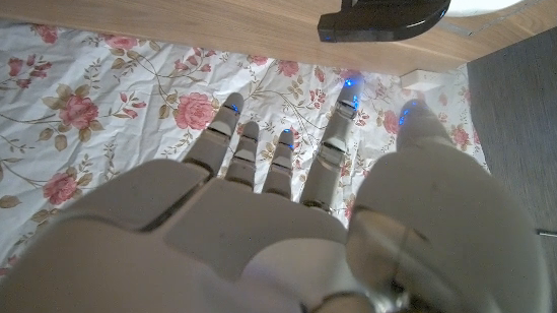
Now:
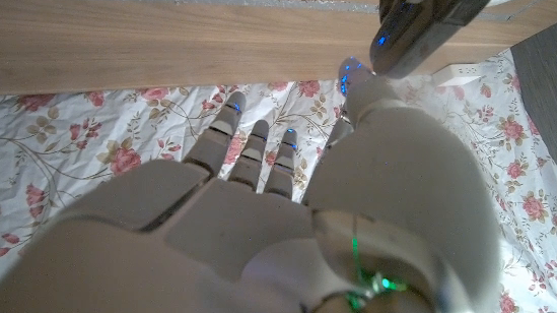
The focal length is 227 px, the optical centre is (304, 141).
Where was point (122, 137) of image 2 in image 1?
[77, 83]
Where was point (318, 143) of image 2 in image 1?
[291, 123]
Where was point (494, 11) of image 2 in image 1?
[460, 24]
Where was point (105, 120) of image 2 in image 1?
[56, 60]
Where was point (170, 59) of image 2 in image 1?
[146, 5]
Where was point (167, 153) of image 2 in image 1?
[130, 109]
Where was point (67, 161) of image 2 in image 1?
[2, 98]
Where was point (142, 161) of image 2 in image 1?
[100, 112]
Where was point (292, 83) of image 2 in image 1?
[272, 60]
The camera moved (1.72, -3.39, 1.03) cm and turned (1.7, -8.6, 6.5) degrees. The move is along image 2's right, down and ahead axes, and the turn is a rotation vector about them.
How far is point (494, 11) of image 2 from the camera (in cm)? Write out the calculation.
Same point in image 1: (460, 24)
Lens distortion: small, but non-square pixels can throw off triangulation
Depth ~ 49.2 cm
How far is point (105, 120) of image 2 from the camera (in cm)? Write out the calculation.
Same point in image 1: (56, 60)
Lens distortion: small, but non-square pixels can throw off triangulation
Depth ~ 46.9 cm
